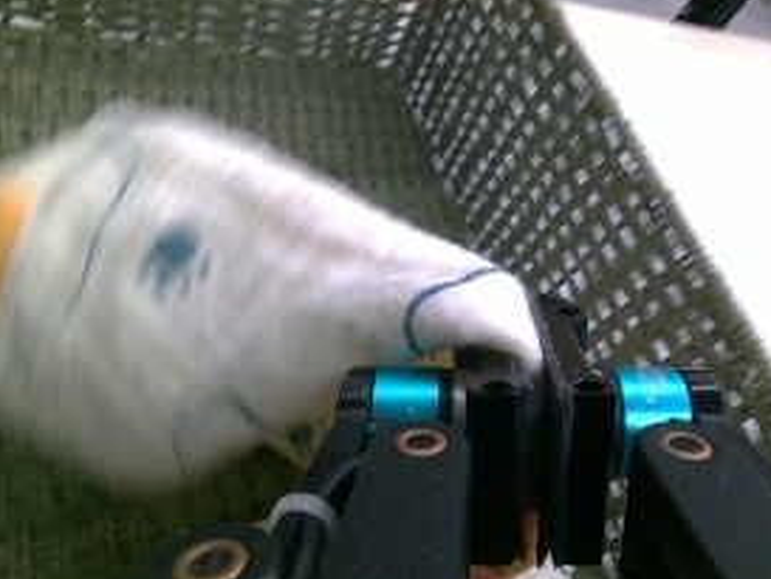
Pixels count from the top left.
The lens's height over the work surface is twenty-three centimetres.
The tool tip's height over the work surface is fourteen centimetres.
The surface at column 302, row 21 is three centimetres above the work surface.
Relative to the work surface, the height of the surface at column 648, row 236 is eleven centimetres.
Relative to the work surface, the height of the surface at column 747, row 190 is zero centimetres.
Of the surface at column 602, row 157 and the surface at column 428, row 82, the surface at column 428, row 82 is lower.
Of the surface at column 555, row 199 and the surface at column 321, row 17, the surface at column 555, row 199 is higher.
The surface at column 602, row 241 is nine centimetres above the work surface.
